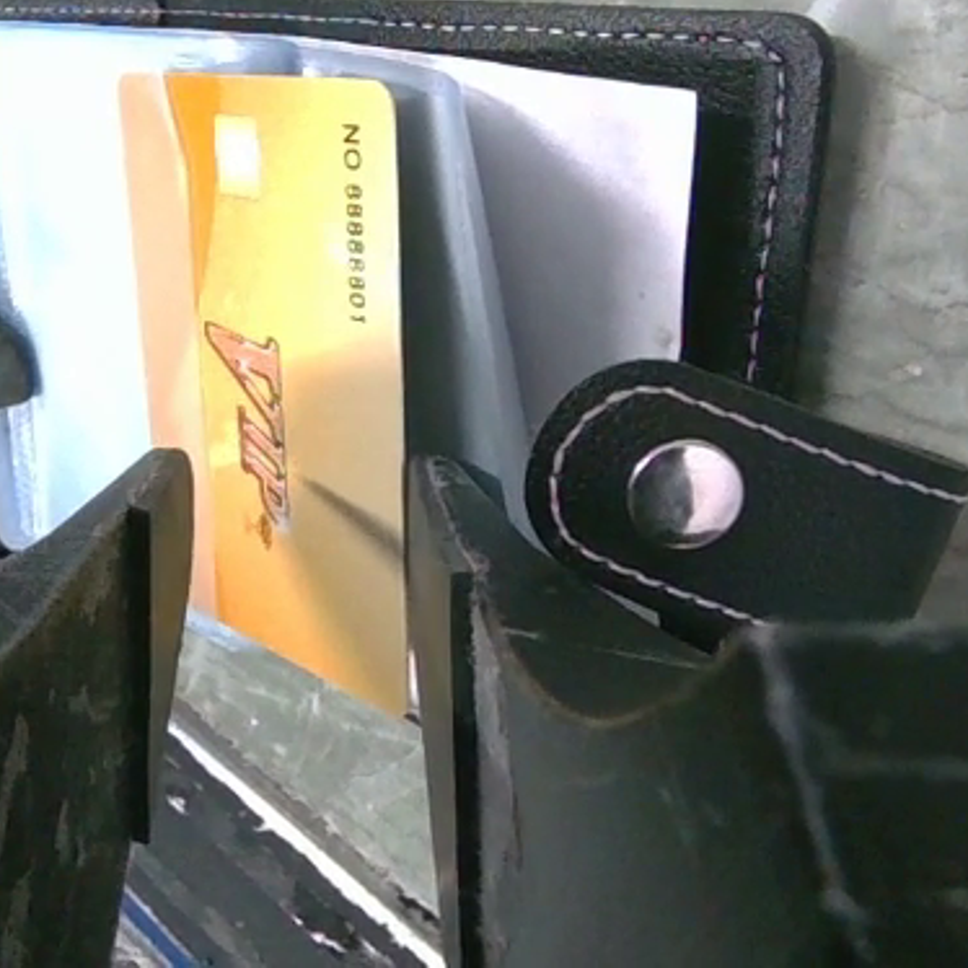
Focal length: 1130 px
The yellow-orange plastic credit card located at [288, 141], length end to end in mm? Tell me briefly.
Best guess, 85 mm.
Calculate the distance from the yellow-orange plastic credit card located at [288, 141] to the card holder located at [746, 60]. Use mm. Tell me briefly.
They're about 57 mm apart.
